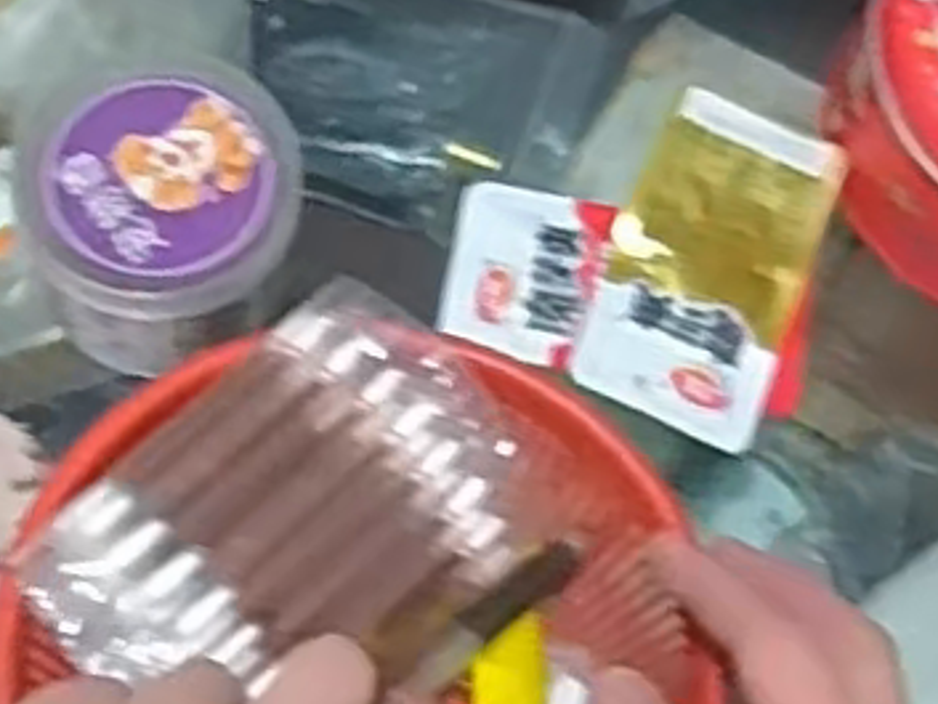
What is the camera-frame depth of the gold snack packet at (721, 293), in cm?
47.6
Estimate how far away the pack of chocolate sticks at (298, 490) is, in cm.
37.2
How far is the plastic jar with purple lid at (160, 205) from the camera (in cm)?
44.6
